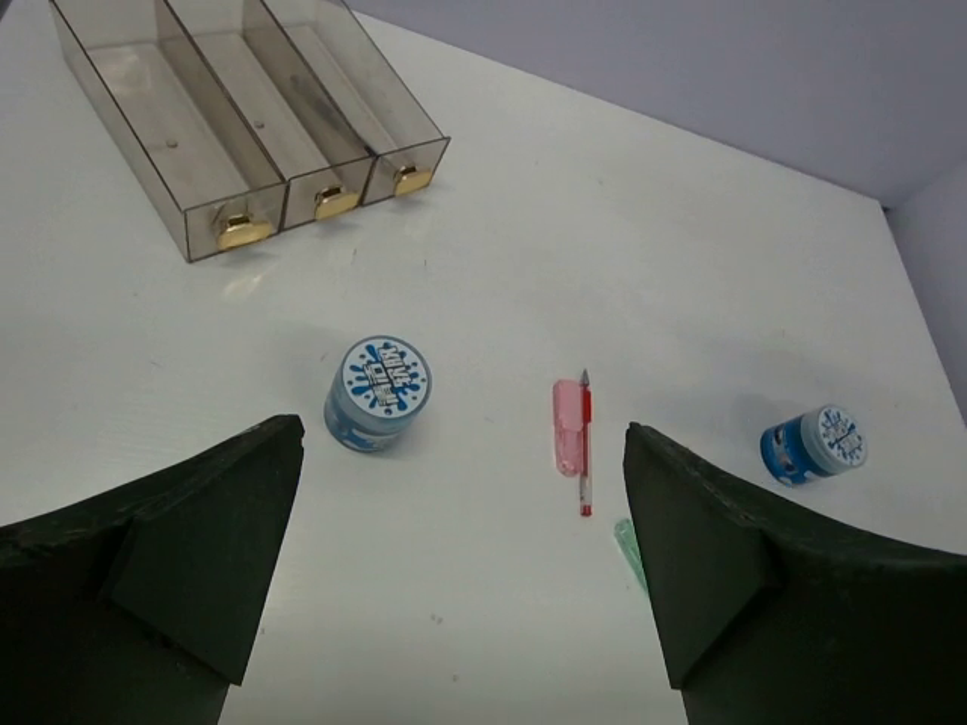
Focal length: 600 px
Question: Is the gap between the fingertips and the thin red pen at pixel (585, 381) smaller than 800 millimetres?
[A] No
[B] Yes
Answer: [B] Yes

